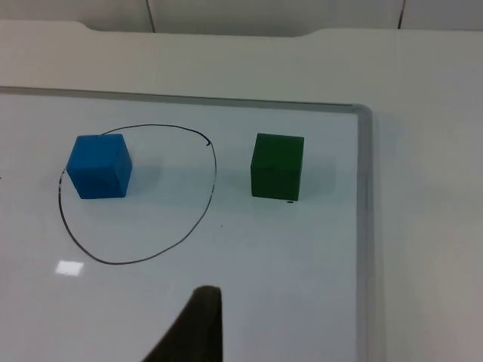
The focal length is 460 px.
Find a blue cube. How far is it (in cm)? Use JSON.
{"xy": [100, 167], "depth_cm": 46.7}
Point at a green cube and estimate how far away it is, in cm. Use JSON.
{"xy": [277, 167], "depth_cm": 45.1}
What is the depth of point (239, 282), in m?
0.43
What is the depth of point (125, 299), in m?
0.42
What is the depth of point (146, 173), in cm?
52.9
